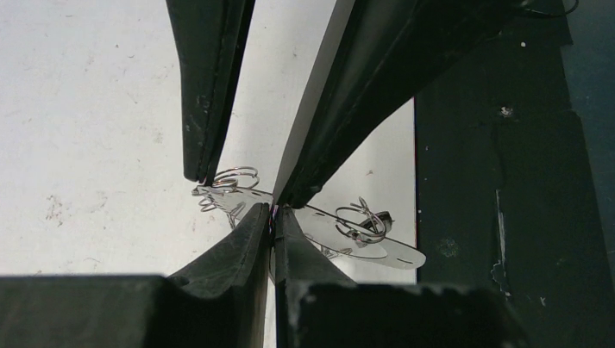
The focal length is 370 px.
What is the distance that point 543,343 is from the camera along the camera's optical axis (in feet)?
0.883

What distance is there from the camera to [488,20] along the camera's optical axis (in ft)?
0.212

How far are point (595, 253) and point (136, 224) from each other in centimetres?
38.0

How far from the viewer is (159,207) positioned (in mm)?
349

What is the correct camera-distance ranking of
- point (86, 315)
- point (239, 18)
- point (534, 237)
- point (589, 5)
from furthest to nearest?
point (589, 5) → point (534, 237) → point (239, 18) → point (86, 315)

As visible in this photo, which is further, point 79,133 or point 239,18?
point 79,133

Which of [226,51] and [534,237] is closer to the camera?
[226,51]

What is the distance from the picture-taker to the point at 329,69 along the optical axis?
90 millimetres

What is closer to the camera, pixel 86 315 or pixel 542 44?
pixel 86 315

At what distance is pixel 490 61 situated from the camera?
351 millimetres

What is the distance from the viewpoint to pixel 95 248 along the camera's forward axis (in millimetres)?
343

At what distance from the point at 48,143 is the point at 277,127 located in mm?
260

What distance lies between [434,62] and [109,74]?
440mm

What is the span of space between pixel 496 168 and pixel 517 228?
51mm

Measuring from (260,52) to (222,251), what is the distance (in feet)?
1.116

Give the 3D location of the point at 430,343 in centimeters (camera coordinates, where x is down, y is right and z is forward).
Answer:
(1.4, 1.0, 3.1)

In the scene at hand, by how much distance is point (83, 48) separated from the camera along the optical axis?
439 millimetres

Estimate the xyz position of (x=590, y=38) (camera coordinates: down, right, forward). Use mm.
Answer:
(-123, 255, 347)

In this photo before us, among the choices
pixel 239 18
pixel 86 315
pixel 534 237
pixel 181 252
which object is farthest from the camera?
pixel 181 252

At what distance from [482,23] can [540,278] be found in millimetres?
280

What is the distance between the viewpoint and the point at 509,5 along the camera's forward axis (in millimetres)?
62

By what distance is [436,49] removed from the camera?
0.069 meters

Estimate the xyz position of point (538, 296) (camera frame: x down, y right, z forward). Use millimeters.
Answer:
(89, 168, 280)
